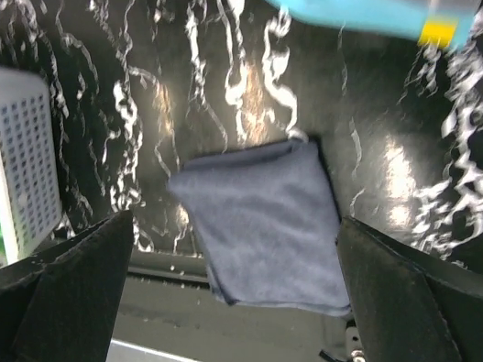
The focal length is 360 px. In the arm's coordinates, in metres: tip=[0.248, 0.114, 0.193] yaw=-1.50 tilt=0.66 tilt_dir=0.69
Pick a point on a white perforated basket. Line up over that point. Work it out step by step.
White perforated basket: pixel (10, 97)
Going straight down, the gripper lands at: (322, 130)
Error right in the picture ~ -0.284 m
Error up in the picture ~ 0.024 m
Picture right, in the arm's axes = (cos(yaw), sin(yaw)) = (cos(-1.50), sin(-1.50)) = (0.071, -0.997)
Picture up, in the arm's axes = (-sin(yaw), cos(yaw)) = (0.997, 0.071)
Move = error right * picture right + error up * picture up = -0.284 * (0.071, -0.997) + 0.024 * (0.997, 0.071) = (0.004, 0.285) m
New position = tip + move = (0.248, 0.114) + (0.004, 0.285) = (0.252, 0.399) m
Length of the move = sqrt(0.004**2 + 0.285**2) = 0.285 m
Already lined up (within 0.02 m)? 0.285 >= 0.02, so no
